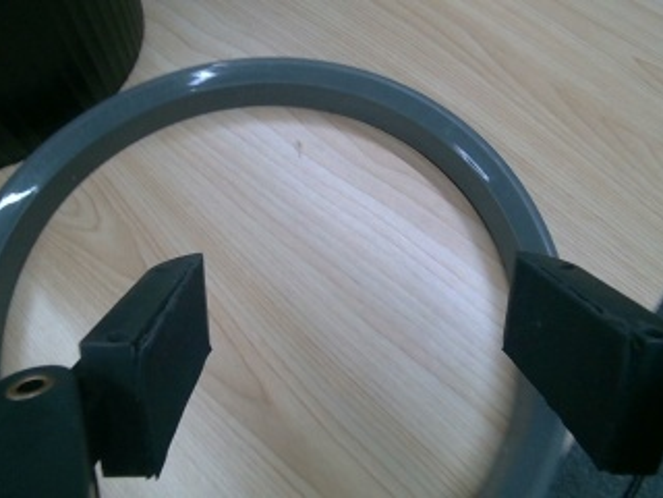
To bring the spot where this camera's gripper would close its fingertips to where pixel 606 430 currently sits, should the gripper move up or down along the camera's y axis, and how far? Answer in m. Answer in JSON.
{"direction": "down", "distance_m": 0.022}

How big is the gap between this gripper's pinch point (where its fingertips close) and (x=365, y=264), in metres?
0.101

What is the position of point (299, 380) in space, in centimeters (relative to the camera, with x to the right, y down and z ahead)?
(-1.4, 5.5, 18.9)

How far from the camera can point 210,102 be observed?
237 millimetres

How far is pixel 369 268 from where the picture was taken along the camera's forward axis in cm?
21.2

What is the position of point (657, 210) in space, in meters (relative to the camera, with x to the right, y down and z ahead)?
(0.166, -0.020, 0.234)

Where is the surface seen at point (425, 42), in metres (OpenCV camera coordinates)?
(0.057, -0.125, 0.274)

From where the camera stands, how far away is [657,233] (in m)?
0.228

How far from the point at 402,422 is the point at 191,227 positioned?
0.425ft

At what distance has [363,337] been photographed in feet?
0.651

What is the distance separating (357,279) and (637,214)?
0.148 meters

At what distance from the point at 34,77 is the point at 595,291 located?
9.09 inches

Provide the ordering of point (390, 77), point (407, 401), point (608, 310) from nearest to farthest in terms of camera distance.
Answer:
point (608, 310) → point (407, 401) → point (390, 77)

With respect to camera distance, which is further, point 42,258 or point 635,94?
point 635,94

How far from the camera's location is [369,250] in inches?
8.49

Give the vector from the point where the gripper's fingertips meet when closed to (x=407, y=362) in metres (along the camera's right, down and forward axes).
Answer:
(0.028, 0.042, 0.083)

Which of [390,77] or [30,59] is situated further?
[390,77]

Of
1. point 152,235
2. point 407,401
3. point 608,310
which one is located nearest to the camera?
point 608,310

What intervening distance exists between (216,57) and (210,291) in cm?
14.4

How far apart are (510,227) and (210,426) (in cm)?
15.5

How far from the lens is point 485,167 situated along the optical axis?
0.216 m

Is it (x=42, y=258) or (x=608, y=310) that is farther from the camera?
(x=42, y=258)

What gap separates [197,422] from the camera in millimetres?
180

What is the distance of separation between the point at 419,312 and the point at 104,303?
14.1cm

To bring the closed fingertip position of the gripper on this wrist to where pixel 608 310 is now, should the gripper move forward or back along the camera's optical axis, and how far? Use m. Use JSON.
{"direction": "back", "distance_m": 0.038}

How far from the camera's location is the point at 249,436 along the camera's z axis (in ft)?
0.587

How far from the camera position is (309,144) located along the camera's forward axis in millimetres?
238
